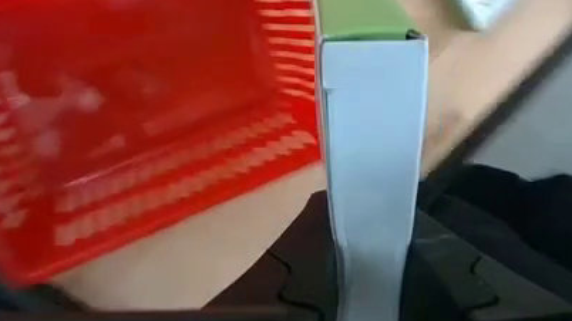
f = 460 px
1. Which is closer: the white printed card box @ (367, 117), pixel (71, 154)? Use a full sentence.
Comparing how far the white printed card box @ (367, 117) and pixel (71, 154) are from the camera, the nearer is the white printed card box @ (367, 117).
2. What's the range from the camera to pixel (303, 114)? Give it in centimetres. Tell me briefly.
The camera is separated from pixel (303, 114) by 24.3 cm.
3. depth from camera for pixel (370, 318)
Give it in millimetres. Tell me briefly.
The camera sees pixel (370, 318) at a depth of 82 mm.
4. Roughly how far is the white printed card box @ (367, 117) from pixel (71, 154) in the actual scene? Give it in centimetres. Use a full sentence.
In the real scene, the white printed card box @ (367, 117) and pixel (71, 154) are separated by 19.9 cm, point to point.
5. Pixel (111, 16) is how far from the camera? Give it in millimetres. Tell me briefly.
The distance between the lens and pixel (111, 16) is 212 mm.
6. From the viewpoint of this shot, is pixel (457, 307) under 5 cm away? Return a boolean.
False
